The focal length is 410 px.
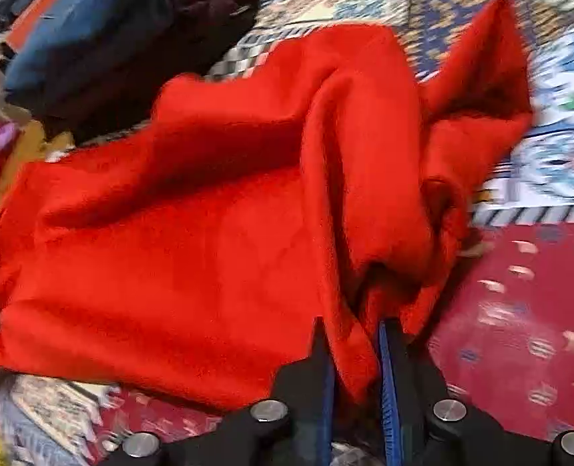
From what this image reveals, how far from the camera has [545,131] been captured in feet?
0.572

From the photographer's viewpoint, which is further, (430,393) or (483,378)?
(483,378)

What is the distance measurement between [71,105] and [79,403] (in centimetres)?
34.9

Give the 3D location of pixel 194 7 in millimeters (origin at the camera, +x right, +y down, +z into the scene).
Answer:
(-100, -222, 358)

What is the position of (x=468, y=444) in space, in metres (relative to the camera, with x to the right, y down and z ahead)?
(0.032, 0.040, 0.063)

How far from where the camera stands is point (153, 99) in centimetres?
43.1

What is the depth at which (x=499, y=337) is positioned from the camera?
0.381 feet

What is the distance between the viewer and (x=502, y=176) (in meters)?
0.160

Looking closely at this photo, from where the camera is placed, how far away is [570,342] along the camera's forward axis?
103 mm

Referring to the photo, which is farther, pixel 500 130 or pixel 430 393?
pixel 500 130

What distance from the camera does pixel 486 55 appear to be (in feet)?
0.506

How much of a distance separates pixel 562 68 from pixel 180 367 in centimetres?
26.7

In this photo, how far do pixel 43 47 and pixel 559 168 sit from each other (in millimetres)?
452

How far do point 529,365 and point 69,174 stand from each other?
0.446m

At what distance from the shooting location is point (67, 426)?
18.4 centimetres

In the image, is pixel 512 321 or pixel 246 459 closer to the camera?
pixel 246 459

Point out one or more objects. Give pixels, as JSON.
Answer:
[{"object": "red garment", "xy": [205, 217]}]

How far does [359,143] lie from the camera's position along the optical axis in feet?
0.427
